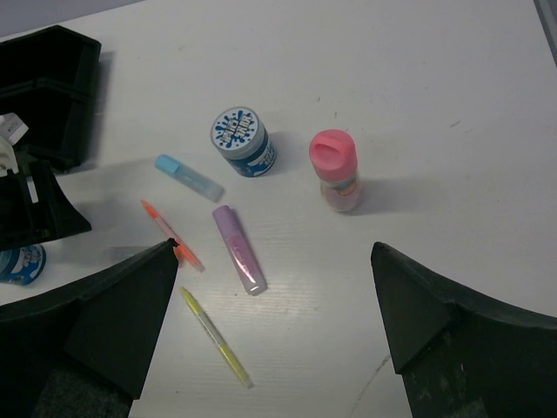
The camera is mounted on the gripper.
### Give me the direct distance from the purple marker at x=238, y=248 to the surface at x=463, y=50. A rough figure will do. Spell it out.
three hundred eighty-eight millimetres

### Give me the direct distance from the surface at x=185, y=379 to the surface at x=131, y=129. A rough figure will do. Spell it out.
three hundred eighty-one millimetres

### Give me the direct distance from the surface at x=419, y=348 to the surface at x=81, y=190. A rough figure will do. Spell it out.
five hundred sixty-three millimetres

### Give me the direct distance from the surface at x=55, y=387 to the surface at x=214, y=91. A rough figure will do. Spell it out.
five hundred six millimetres

